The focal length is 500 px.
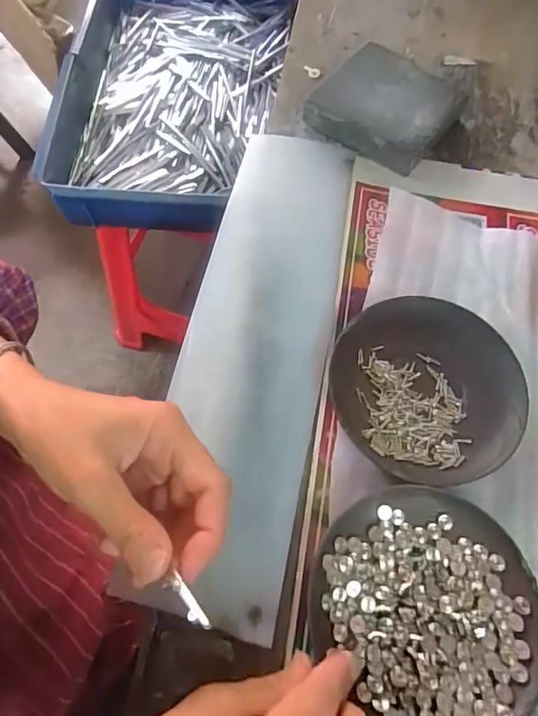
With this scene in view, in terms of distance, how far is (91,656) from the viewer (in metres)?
0.301

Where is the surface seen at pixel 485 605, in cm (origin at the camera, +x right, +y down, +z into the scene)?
(11.1, 12.6, 28.0)

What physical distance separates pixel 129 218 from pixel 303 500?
1.197 ft

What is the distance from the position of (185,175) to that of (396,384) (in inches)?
14.19

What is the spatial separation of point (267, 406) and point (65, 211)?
35.1 cm

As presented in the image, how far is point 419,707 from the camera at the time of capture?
0.871 feet

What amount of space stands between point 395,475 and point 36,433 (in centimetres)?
19.3

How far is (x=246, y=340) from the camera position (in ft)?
1.086

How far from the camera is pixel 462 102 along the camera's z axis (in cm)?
40.8

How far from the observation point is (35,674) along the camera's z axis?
30.1 centimetres

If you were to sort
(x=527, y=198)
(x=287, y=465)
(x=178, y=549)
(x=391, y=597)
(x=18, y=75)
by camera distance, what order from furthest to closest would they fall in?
(x=18, y=75)
(x=527, y=198)
(x=287, y=465)
(x=391, y=597)
(x=178, y=549)

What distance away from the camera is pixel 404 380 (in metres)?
0.326

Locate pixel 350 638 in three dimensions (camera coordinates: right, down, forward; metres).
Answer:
(0.040, 0.137, 0.269)

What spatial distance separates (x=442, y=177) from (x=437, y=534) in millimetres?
272

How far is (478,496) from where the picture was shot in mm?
298

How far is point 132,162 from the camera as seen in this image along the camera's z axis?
21.57 inches

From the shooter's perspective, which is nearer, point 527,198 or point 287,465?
point 287,465

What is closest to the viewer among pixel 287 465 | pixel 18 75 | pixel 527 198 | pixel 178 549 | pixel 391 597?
pixel 178 549

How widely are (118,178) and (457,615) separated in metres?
0.500

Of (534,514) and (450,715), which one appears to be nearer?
(450,715)

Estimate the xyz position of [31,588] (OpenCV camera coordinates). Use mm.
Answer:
(-144, 137, 316)

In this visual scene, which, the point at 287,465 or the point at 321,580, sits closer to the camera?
the point at 321,580

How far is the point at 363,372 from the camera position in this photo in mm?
324
